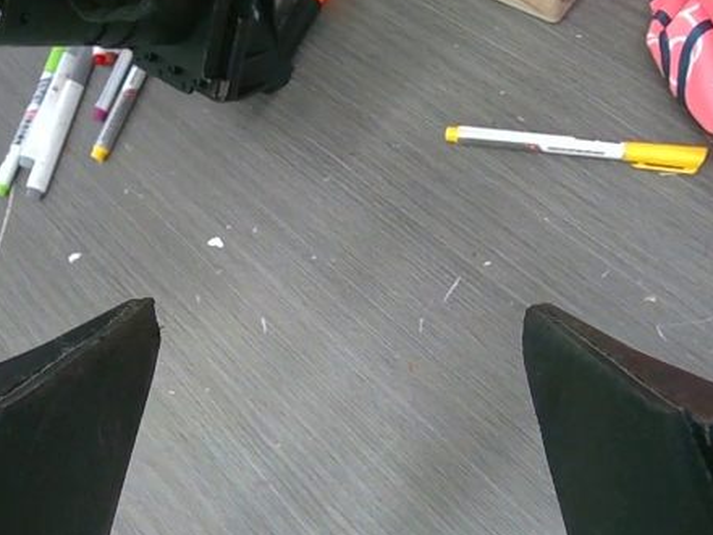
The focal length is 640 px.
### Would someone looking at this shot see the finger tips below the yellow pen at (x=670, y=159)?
yes

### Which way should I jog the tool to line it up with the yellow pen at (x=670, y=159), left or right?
right

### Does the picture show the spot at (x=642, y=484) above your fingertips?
no

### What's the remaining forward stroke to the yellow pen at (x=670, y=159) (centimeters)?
17.0 cm

